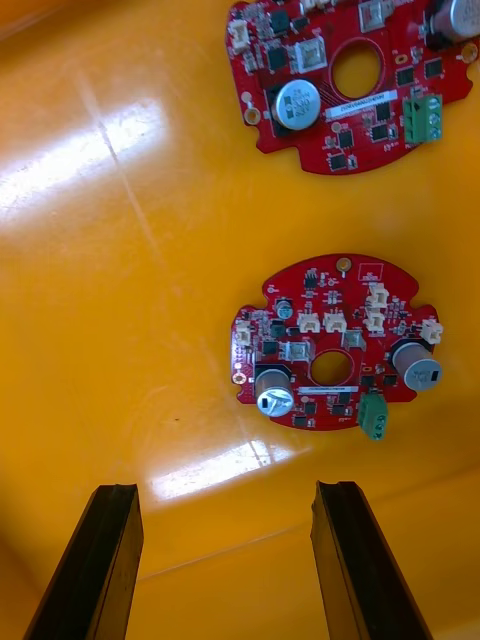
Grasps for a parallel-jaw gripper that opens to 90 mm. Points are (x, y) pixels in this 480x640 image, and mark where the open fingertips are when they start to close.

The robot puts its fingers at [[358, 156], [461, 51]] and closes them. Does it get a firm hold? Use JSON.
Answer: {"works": false, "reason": "blocked"}

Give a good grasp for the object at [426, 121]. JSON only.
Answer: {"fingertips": [[377, 124], [456, 115]]}

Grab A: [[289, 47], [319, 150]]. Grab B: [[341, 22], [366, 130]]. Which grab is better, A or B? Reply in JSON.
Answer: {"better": "A", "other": "misses"}

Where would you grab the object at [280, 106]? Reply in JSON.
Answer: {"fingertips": [[282, 51], [299, 159]]}

